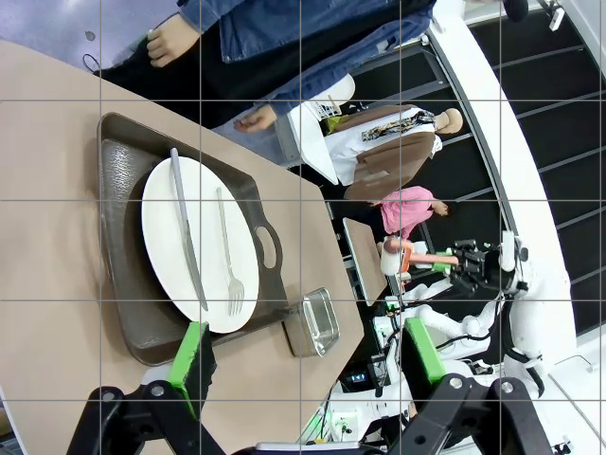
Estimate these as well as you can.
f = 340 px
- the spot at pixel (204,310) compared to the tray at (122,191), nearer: The tray at (122,191).
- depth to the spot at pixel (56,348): 9.0 inches.
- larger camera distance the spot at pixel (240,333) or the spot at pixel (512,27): The spot at pixel (512,27).
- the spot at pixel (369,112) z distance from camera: 87.1 inches.
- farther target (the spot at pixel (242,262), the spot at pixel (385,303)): The spot at pixel (385,303).
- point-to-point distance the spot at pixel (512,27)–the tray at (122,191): 220.7 inches.
